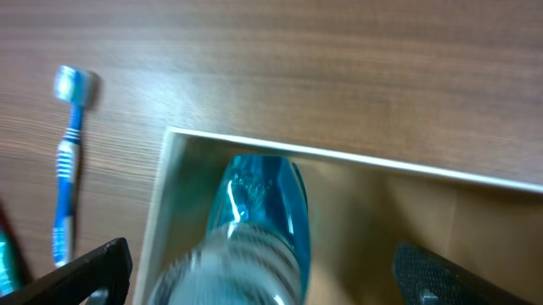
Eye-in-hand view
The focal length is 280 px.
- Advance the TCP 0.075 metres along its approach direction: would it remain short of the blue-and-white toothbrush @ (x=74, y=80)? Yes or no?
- Yes.
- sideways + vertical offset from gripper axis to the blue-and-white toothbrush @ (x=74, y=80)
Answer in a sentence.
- The sideways and vertical offset from the gripper's axis to the blue-and-white toothbrush @ (x=74, y=80) is 17.6 centimetres left and 2.8 centimetres up.
